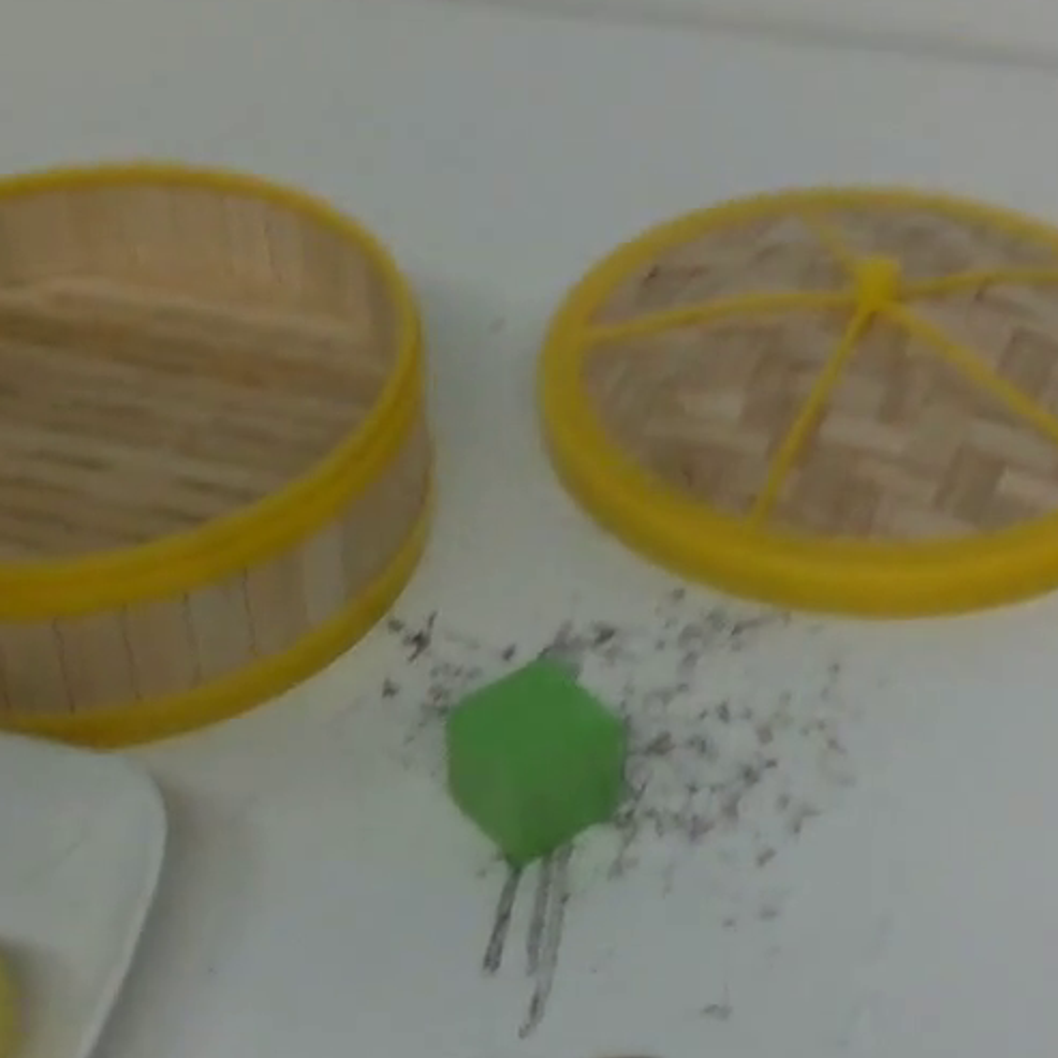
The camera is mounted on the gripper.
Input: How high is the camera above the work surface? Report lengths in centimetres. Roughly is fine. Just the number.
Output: 40
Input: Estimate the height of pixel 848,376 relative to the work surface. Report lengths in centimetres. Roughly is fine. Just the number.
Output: 3
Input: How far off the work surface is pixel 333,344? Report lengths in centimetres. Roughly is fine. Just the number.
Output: 3
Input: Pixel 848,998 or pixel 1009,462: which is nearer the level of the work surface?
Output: pixel 848,998
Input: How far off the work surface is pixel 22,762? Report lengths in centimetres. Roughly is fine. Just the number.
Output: 2
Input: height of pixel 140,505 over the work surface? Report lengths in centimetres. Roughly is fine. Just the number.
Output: 3
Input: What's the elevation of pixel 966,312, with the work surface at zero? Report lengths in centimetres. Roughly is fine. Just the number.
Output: 3
